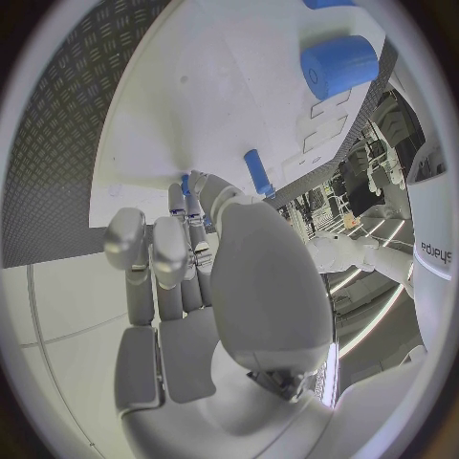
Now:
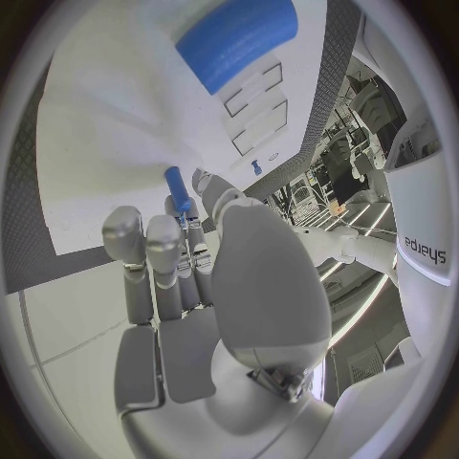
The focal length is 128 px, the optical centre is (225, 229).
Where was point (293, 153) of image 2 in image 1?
[328, 159]
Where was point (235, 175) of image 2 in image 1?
[285, 171]
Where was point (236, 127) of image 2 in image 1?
[310, 128]
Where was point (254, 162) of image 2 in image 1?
[302, 162]
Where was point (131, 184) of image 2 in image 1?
[210, 153]
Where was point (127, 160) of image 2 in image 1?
[223, 124]
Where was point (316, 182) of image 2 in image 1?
[332, 192]
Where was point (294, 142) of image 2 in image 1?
[334, 149]
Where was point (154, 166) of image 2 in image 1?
[238, 142]
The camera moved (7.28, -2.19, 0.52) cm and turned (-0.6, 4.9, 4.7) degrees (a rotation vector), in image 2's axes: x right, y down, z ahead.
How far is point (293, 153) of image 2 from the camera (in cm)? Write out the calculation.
Same point in image 1: (328, 159)
Lens distortion: too large to triangulate
Estimated depth ≈ 26.5 cm
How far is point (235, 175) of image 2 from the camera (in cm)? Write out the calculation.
Same point in image 1: (285, 171)
Lens distortion: too large to triangulate
Estimated depth ≈ 23.6 cm
